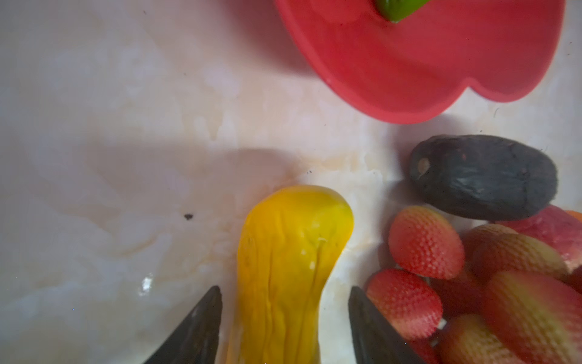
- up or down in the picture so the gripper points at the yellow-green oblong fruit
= up
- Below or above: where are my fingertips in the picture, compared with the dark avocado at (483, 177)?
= below
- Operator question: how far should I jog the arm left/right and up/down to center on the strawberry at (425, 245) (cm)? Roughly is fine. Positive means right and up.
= [8, 1]
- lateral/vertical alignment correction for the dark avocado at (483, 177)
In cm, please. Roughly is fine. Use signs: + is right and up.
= [11, 4]
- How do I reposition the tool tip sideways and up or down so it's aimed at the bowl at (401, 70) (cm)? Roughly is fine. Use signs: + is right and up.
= [5, 9]
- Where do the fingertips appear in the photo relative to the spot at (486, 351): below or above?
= above
